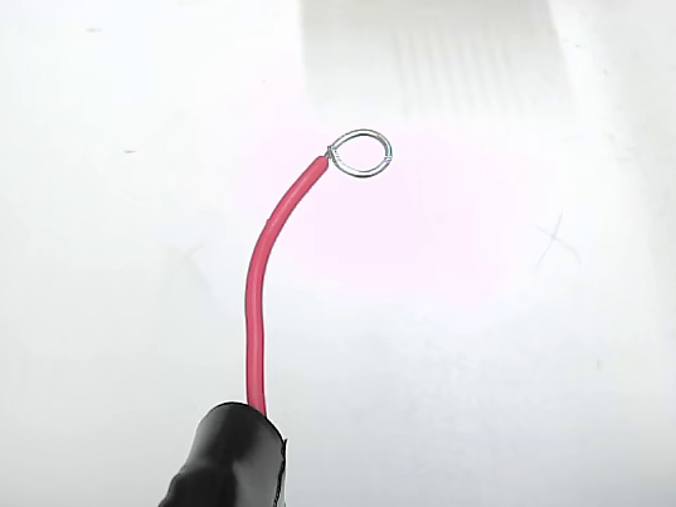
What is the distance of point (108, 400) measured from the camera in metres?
0.236

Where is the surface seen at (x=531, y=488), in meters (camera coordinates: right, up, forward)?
(0.053, -0.065, 0.225)

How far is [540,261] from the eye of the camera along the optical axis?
0.254 metres

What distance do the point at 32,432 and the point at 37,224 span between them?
6.7 centimetres

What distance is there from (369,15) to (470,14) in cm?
3.6

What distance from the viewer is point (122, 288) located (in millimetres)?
250

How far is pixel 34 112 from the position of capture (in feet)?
0.910

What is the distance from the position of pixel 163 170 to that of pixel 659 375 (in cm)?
16.4

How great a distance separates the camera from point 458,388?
23.8 cm

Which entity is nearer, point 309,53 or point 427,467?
point 427,467

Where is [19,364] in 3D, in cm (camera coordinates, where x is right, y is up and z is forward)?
(-9.4, -3.3, 24.0)

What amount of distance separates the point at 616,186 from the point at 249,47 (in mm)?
130

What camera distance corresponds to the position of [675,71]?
0.933 ft

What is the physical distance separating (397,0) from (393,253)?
99 mm

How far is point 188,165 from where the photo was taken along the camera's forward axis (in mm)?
268

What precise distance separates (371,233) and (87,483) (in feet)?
0.365

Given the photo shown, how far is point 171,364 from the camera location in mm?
241

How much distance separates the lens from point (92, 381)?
0.781 ft

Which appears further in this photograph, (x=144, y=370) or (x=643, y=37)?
(x=643, y=37)

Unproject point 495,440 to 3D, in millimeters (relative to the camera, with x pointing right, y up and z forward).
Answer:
(43, -52, 231)
